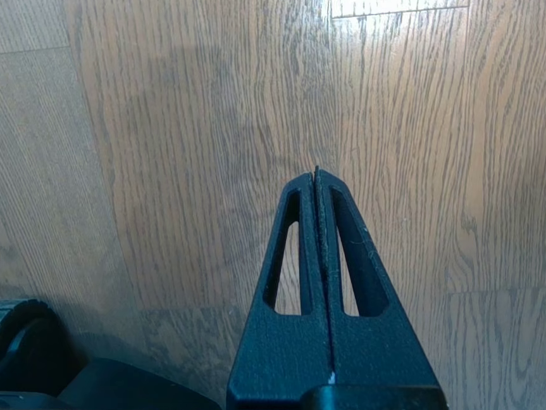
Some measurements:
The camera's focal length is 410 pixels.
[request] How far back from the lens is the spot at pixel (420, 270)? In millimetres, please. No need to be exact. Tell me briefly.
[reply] The camera is 469 mm from the spot at pixel (420, 270).
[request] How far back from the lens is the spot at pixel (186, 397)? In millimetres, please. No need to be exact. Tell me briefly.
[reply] The camera is 534 mm from the spot at pixel (186, 397).
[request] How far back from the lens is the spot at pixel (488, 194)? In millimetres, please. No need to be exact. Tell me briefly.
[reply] The camera is 431 mm from the spot at pixel (488, 194).
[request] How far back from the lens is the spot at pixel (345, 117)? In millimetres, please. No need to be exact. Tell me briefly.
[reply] The camera is 405 mm from the spot at pixel (345, 117).
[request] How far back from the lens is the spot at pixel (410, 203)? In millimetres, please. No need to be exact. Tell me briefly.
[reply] The camera is 438 mm from the spot at pixel (410, 203).
